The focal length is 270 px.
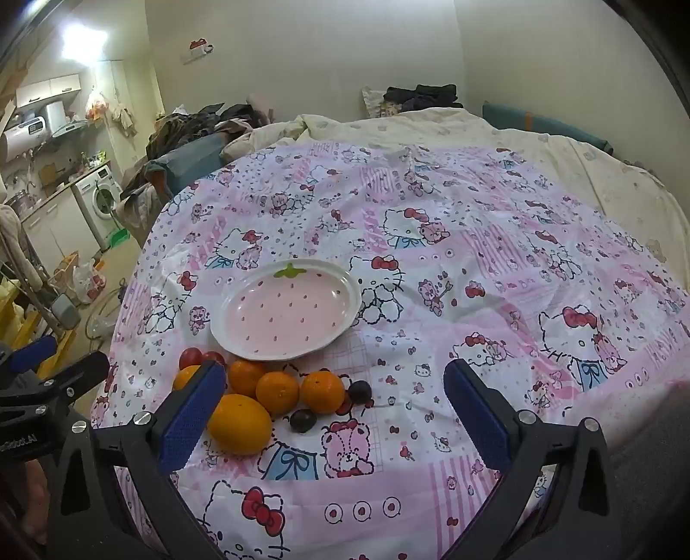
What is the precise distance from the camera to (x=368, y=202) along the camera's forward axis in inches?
21.80

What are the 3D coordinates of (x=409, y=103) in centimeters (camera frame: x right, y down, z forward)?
(43.8, -107.0, 123.5)

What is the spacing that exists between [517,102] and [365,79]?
3.059 ft

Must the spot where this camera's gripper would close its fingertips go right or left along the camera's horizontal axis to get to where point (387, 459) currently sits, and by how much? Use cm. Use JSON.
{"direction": "right", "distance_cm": 4.3}

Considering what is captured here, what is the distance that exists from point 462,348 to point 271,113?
153.3cm

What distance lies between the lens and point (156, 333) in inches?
12.59

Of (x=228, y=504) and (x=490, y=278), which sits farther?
(x=490, y=278)

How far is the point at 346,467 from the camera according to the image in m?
0.187

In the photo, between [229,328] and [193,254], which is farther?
[193,254]

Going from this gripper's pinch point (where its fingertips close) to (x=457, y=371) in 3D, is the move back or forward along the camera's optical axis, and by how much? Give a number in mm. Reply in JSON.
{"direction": "back", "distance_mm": 35}

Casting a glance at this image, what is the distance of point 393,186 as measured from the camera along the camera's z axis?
57.0 centimetres

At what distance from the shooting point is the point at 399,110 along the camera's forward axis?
1276 millimetres

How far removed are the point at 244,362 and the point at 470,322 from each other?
0.269 metres

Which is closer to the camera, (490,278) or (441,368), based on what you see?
(441,368)

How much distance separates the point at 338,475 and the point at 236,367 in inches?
5.99

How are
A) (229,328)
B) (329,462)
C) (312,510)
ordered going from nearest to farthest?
(312,510)
(329,462)
(229,328)

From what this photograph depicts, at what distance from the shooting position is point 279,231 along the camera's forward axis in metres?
0.492

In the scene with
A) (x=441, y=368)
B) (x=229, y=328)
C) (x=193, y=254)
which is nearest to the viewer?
(x=441, y=368)

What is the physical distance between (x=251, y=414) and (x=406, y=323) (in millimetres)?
203

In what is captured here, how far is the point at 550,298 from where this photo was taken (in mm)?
276

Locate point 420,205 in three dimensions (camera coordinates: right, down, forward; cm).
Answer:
(17.6, -16.7, 50.8)

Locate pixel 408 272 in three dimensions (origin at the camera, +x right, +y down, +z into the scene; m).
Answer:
(0.105, -0.020, 0.365)

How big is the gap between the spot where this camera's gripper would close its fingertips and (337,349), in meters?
0.170

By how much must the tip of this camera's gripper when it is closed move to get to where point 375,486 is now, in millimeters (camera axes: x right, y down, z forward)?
(32, 125, 39)

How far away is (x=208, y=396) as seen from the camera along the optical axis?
0.302ft

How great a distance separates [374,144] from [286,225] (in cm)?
62.0

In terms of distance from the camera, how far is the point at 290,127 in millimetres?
986
